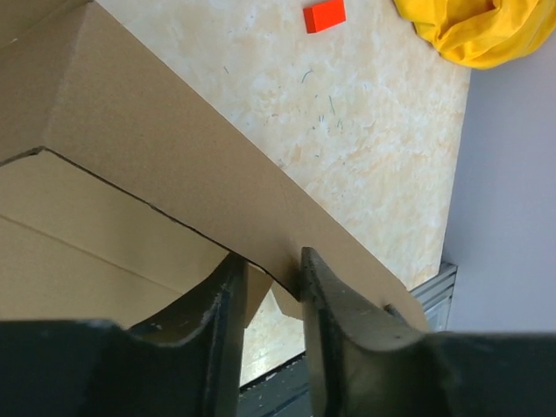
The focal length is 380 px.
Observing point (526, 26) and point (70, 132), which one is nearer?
point (70, 132)

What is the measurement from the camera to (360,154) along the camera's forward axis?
0.51 meters

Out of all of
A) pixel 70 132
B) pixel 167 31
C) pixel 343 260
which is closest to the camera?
pixel 70 132

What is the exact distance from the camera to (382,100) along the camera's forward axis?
1.677ft

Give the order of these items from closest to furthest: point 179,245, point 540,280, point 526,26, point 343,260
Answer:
point 343,260 → point 179,245 → point 526,26 → point 540,280

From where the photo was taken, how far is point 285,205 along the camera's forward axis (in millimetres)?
174

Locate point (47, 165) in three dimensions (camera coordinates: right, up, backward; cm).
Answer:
(-16.3, 3.1, -26.4)

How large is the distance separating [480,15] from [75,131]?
598mm

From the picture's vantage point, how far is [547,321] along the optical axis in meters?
0.72

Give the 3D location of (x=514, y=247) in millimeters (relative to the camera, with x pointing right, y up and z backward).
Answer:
(463, -76, -741)

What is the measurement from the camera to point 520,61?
26.87 inches

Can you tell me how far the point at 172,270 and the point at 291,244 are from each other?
8.85 inches

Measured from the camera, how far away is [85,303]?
1.002ft

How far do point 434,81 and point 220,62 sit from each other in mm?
399

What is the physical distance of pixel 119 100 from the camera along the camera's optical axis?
0.11 meters

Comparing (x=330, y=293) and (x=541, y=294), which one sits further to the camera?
(x=541, y=294)

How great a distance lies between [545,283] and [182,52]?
2.480 ft

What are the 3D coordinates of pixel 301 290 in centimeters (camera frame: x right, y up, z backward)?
(0.6, -2.1, -9.7)

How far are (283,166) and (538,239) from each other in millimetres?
571

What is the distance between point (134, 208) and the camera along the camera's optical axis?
31.3 cm

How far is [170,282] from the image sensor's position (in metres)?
0.35

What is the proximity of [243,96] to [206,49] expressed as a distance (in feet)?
0.18
